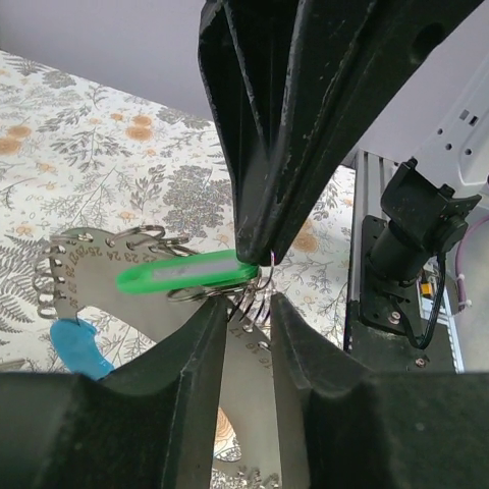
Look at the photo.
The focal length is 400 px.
Input: How far away from the viewer does the green key tag sit (m)?
Output: It's roughly 0.134m from the lens.
Input: How wide should I open the fingers to get around the green key tag (m)?
Output: Roughly 0.011m.
